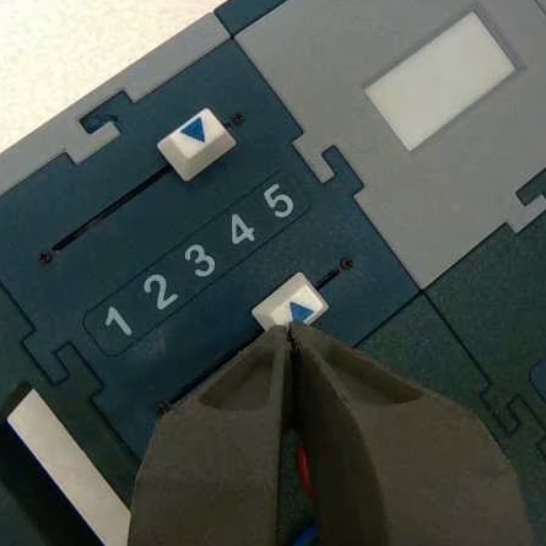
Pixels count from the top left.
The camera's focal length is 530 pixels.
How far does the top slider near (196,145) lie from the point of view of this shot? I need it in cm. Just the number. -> 14.6
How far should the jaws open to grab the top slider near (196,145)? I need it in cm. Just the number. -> 1.9
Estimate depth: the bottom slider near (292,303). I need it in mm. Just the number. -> 156
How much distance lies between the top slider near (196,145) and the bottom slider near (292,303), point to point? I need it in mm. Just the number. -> 53
